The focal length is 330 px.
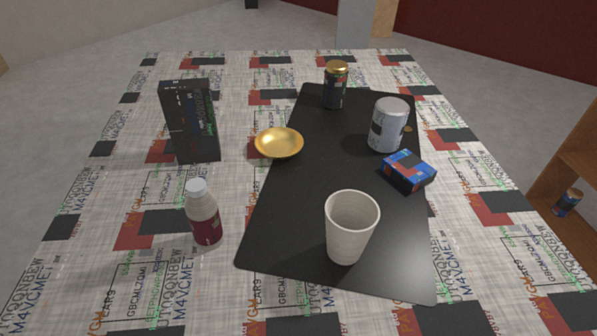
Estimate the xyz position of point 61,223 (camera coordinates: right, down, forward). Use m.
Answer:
(-0.429, 0.100, 0.599)

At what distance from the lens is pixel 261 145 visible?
2.494 ft

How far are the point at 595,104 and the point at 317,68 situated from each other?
3.445 ft

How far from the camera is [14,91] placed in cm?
218.8

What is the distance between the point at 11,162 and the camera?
5.544ft

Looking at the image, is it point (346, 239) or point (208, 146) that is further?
point (208, 146)

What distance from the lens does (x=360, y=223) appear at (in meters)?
0.55

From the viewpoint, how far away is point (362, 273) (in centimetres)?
54.0

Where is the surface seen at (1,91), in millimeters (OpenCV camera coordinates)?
(-1960, -504, 2183)

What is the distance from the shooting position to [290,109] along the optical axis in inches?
35.22

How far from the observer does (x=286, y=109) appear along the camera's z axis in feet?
2.94

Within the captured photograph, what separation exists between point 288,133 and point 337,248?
349mm

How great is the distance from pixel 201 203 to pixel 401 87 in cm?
74.3

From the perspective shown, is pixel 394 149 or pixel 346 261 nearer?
pixel 346 261

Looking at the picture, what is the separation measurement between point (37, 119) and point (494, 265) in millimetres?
2392

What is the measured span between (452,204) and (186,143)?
55.1 cm

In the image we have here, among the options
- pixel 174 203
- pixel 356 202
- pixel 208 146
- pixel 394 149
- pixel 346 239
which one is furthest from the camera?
pixel 394 149

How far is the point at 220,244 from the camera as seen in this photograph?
1.872 ft

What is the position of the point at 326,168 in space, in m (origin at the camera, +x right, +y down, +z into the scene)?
(0.060, 0.001, 0.724)

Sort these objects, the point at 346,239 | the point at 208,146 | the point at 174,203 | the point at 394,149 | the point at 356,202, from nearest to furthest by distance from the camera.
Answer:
the point at 346,239
the point at 356,202
the point at 174,203
the point at 208,146
the point at 394,149

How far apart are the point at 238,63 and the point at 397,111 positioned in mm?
610

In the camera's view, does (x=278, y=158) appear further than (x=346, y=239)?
Yes

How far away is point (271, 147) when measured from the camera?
0.76 metres
